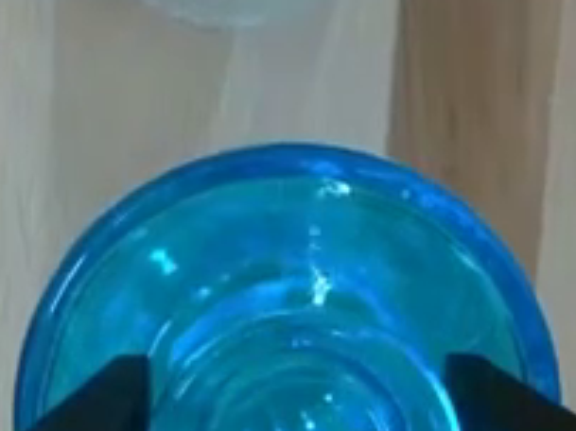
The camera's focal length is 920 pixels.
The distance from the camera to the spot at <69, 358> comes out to 4.3 inches.
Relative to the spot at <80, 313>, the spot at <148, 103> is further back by 3.2 inches.
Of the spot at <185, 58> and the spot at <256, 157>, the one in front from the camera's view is the spot at <256, 157>.
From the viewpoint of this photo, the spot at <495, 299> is 4.4 inches away.
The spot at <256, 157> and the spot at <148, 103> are 3.3 inches apart.
